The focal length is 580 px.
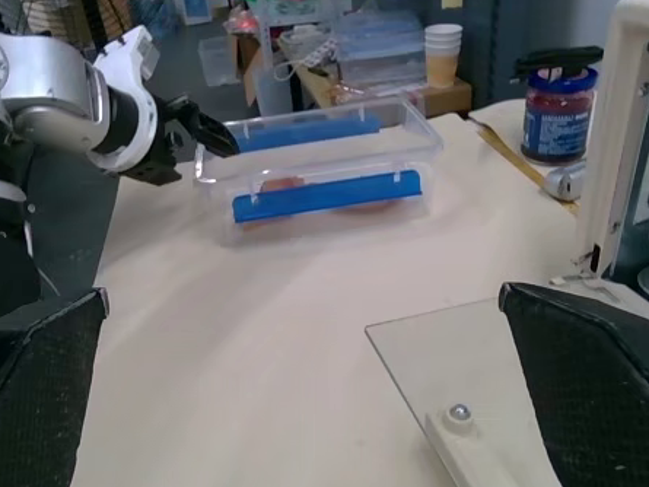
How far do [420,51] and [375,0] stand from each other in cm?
21.8

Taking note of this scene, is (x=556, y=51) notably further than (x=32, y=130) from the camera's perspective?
Yes

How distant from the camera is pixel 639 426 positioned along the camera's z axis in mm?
68

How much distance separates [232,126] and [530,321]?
483mm

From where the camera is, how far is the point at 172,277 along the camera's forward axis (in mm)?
450

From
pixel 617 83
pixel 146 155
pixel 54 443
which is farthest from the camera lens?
pixel 146 155

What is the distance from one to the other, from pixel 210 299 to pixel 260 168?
185 mm

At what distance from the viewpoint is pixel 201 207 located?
0.547 meters

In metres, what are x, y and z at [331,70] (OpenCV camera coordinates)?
(0.013, -0.364, 1.223)

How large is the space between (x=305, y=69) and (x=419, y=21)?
0.346 metres

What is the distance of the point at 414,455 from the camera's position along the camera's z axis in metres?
0.291

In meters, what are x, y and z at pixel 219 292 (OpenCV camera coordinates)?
(-0.080, 0.037, 0.432)

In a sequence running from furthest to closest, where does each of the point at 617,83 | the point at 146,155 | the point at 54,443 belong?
the point at 146,155 → the point at 617,83 → the point at 54,443

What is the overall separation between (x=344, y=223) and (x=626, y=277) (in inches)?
8.66

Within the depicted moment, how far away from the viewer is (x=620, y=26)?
11.67 inches

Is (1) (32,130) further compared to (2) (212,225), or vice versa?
(2) (212,225)

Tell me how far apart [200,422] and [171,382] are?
39 mm

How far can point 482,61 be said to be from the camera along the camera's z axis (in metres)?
0.922

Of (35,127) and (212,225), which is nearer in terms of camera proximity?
(35,127)

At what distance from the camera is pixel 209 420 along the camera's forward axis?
12.83 inches

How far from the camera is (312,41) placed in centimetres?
131.7

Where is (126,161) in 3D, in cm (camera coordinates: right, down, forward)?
(-15.2, -6.4, 43.3)

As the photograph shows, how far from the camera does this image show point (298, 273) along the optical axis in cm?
45.0
